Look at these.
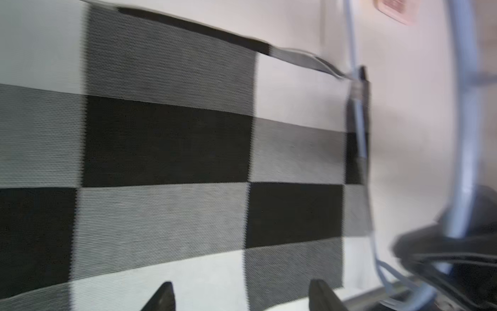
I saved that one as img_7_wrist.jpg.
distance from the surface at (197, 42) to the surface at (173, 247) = 202 mm
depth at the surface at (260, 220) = 289 mm
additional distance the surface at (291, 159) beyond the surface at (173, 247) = 75 mm
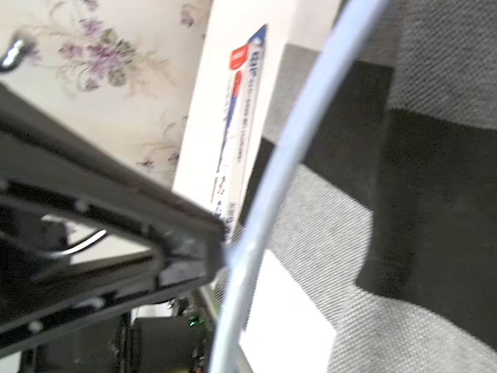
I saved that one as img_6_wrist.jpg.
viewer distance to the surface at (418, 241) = 161 mm
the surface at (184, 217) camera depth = 111 mm
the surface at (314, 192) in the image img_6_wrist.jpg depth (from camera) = 267 mm
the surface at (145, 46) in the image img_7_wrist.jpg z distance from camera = 228 mm
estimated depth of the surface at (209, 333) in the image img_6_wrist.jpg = 414 mm
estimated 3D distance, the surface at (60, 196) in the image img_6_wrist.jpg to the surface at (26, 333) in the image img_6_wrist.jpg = 37 mm
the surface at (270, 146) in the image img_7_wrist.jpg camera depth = 298 mm
